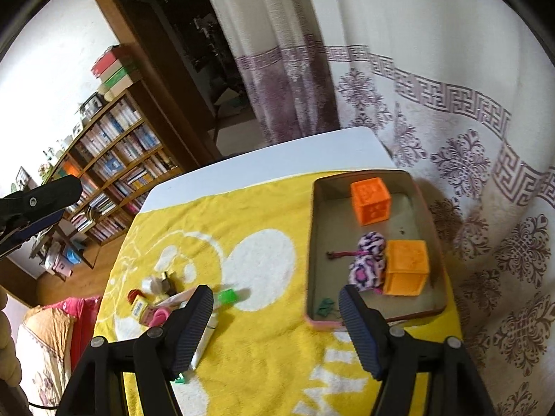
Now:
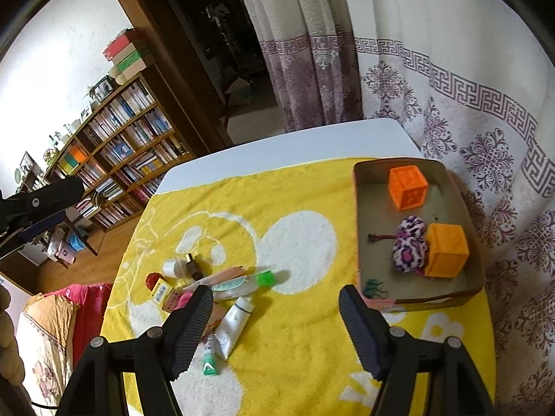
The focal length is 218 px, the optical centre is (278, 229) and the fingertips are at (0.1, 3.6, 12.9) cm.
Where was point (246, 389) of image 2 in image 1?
[210, 397]
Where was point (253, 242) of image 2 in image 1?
[220, 260]
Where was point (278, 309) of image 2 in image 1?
[239, 325]
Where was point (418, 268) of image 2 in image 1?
[375, 287]
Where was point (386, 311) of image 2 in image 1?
[336, 330]
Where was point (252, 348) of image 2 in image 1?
[216, 360]
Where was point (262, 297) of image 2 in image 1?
[225, 313]
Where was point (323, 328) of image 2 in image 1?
[279, 344]
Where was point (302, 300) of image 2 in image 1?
[261, 318]
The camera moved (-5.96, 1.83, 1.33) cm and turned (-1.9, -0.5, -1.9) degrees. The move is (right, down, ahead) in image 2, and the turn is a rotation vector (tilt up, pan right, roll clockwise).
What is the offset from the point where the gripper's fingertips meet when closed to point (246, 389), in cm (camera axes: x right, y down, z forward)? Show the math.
Same point in image 1: (210, 397)
Lens distortion: too large to triangulate
Depth by eye ≈ 22.5 cm
Right of the camera ≈ -4.2 cm
Down from the camera ≈ 20.8 cm
Offset = (right, down, depth) - fingertips = (-4.2, 20.8, 22.5) - (0.1, 3.6, 12.9) = (-4.3, 17.2, 9.6) cm
Between the fingers? no
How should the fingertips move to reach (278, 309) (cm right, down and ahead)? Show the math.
Same point in image 1: (239, 325)
Lens distortion: too large to triangulate
Depth by eye ≈ 28.3 cm
Right of the camera ≈ 0.0 cm
Down from the camera ≈ 10.9 cm
Offset = (right, down, depth) - fingertips = (0.0, 10.9, 28.3) - (0.1, 3.6, 12.9) = (-0.1, 7.3, 15.4) cm
Between the fingers? no
